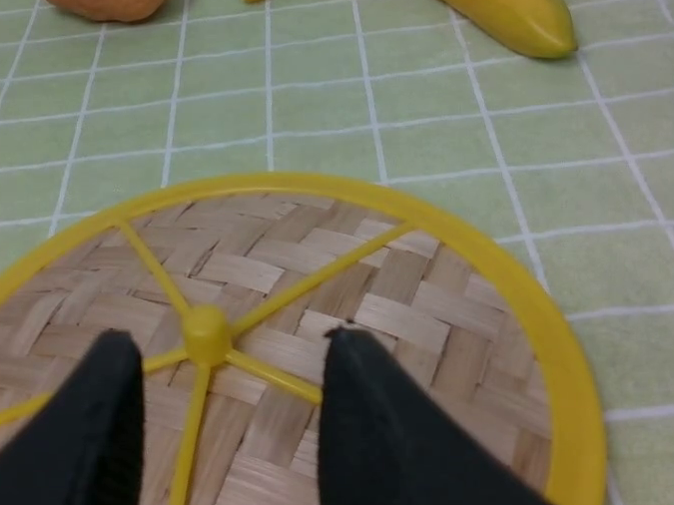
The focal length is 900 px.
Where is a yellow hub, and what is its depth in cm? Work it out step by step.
Pixel: (206, 326)
Opposite edges: (202, 304), (212, 366)
Apparent size = sqrt((212 - 202)^2 + (366 - 304)^2) = 63 px
True size ≈ 2.0 cm
Depth = focal length * true size / apparent size = 900 * 2.0 / 63 = 28.6 cm
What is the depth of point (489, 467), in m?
0.083
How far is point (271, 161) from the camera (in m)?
0.367
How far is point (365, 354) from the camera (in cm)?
10.5
